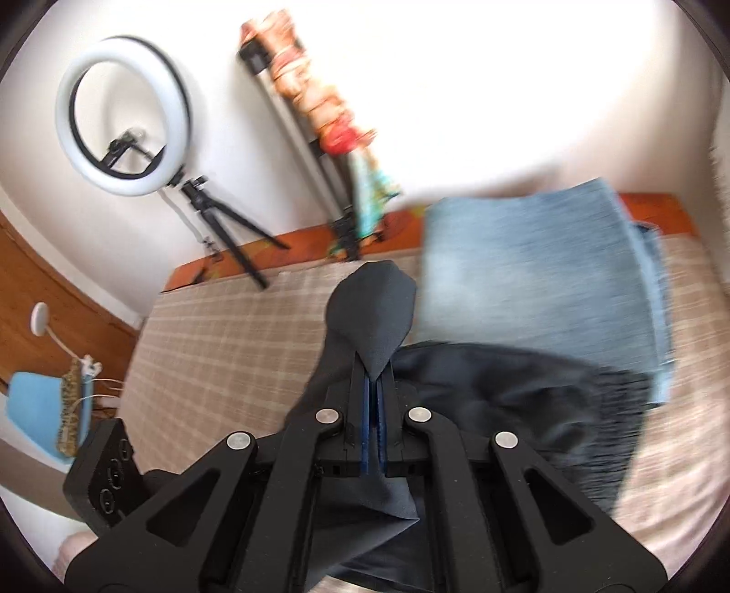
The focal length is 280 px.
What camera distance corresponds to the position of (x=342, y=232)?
35.7 centimetres

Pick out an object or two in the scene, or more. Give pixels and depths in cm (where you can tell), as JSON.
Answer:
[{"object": "elastic waistband", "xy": [607, 424]}, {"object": "tripod", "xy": [204, 202], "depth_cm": 35.9}, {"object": "folded light blue cloth", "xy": [534, 278], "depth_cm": 23.0}]

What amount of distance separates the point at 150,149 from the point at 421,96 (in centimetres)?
42.9

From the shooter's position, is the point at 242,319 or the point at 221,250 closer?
the point at 242,319

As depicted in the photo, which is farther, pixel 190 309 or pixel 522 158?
pixel 190 309

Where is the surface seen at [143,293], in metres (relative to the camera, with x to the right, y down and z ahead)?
(-0.900, 0.011, 0.878)

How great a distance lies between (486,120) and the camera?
0.256 metres

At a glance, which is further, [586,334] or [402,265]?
[402,265]

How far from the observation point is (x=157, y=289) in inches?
32.41

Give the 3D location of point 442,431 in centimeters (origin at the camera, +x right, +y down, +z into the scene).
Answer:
(2.2, 3.9, 6.7)

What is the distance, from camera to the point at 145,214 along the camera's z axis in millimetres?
471

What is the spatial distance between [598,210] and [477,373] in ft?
0.713

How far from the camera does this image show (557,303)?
0.206m

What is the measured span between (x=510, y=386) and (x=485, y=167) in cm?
27.1

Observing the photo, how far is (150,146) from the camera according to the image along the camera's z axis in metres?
0.315

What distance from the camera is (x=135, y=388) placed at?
0.460 metres

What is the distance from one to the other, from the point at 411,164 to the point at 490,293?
19.7cm

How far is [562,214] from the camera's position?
23.7cm
